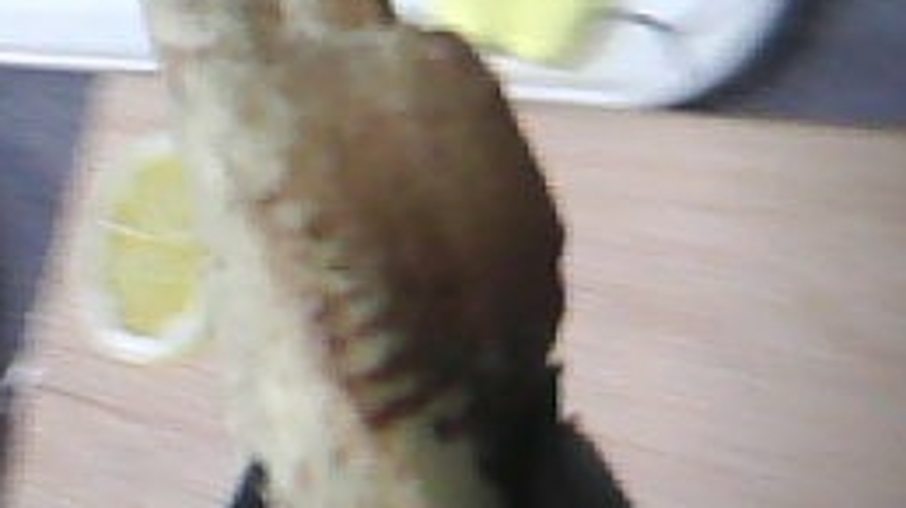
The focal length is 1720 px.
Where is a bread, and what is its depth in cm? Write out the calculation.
Pixel: (379, 215)
Edges: (215, 306), (561, 233)
Size in pixels = √((561 − 215)² + (306 − 233)²) = 354 px
Actual size ≈ 2.2 cm
Distance from the camera = focal length × actual size / size in pixels = 1720 × 2.2 / 354 = 10.7 cm
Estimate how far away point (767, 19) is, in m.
0.33
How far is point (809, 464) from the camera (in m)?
0.28
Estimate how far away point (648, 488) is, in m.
0.30
